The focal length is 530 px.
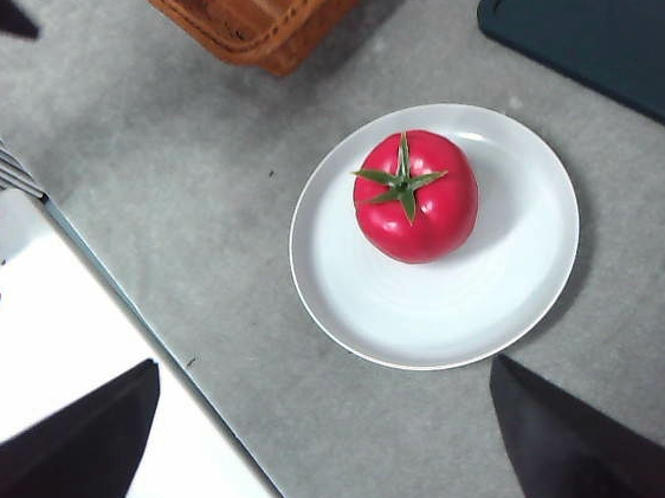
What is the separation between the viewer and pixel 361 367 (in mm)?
347

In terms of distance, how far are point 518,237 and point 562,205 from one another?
32 millimetres

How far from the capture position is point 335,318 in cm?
35.5

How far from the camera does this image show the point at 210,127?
471mm

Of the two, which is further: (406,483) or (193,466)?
(193,466)

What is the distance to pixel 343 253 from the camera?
1.233ft

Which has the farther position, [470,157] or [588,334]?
[470,157]

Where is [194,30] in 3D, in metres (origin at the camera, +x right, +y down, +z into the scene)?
(-0.111, -0.176, 0.428)

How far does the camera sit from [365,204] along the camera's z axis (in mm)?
318

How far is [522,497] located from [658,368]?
10.1 centimetres

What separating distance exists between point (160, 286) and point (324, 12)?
0.259 metres

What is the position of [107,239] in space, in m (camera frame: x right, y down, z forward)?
(-0.197, -0.008, 0.464)

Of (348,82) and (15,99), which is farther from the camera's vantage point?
(15,99)

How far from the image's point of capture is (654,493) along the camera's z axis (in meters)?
0.071

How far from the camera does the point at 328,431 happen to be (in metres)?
0.340

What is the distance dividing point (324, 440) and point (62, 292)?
0.269 metres

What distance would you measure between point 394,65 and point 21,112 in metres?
0.412

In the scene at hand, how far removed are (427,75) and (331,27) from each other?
10.5 centimetres

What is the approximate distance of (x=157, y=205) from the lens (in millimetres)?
459

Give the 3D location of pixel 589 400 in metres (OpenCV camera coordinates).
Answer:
(0.141, 0.083, 0.296)

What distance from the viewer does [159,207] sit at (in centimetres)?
45.7

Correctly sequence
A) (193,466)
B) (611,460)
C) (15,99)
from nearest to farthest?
1. (611,460)
2. (193,466)
3. (15,99)

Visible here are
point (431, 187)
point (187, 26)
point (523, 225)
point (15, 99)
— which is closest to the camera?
point (431, 187)
